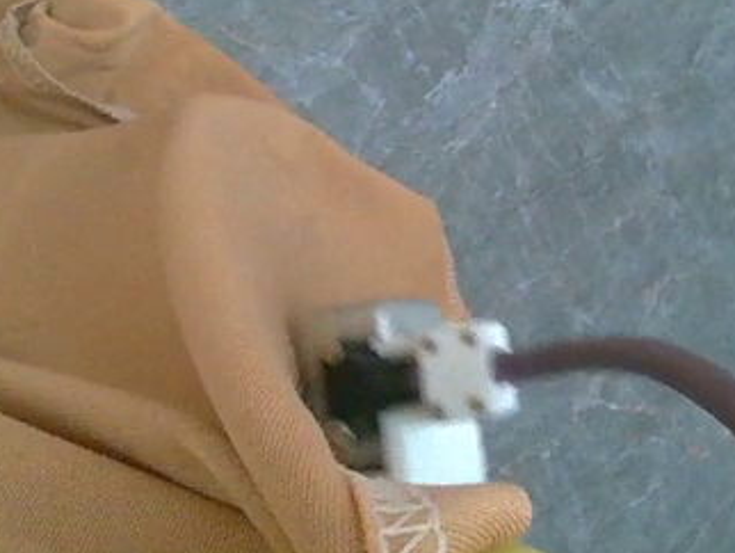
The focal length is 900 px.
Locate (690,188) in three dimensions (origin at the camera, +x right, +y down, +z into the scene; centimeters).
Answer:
(16.4, -4.5, 45.1)

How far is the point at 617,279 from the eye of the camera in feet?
1.37

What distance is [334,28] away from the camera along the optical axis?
0.34 meters

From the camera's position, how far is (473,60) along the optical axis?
377 mm

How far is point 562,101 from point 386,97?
0.321 feet

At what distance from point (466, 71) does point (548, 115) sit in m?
0.05

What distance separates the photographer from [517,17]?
39.2cm

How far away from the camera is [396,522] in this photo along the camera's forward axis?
3.19 inches

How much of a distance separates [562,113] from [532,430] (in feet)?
0.47

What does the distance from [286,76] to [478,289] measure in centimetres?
11.7

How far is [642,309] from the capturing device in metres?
0.42

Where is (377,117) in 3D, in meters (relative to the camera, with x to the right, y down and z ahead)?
(0.004, -0.062, 0.348)

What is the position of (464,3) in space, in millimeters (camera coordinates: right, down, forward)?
(41, -116, 375)

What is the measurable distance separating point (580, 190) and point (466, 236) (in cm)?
7.2

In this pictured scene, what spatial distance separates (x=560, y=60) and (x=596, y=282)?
0.336ft

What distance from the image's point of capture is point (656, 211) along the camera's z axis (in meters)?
0.43

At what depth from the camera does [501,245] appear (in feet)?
1.24

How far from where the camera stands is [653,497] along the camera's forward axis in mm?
422
